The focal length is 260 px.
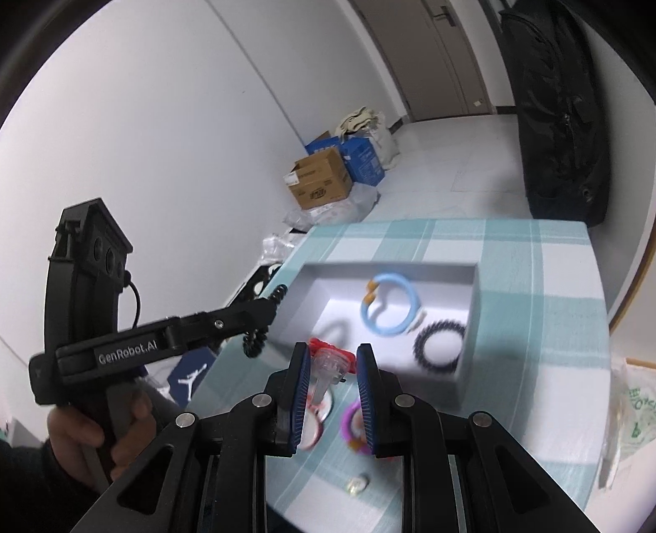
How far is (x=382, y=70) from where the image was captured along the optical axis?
6.071 ft

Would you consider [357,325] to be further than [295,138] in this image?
No

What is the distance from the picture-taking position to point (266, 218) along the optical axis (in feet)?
4.095

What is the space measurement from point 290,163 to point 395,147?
75.1cm

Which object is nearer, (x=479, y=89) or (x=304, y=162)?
(x=304, y=162)

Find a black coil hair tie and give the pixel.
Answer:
[440, 345]

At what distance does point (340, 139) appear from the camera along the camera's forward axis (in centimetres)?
123.5

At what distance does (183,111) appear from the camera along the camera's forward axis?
845 mm

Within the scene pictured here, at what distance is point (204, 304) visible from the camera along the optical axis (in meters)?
1.050

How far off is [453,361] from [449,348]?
0.049ft

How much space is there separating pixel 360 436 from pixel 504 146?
67.91 inches

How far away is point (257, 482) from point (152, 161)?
3.741 ft

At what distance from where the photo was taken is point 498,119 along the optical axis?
1513 millimetres

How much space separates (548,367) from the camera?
0.134 metres

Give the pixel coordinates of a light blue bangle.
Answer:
(388, 304)

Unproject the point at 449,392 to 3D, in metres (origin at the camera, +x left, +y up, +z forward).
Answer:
(-0.076, -0.078, 0.134)

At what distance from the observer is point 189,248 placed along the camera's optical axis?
98.2cm

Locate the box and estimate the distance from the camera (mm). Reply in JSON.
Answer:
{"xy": [393, 349], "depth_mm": 222}

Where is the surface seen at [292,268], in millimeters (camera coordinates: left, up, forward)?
(56, -3, 404)

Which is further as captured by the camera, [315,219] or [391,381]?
[315,219]
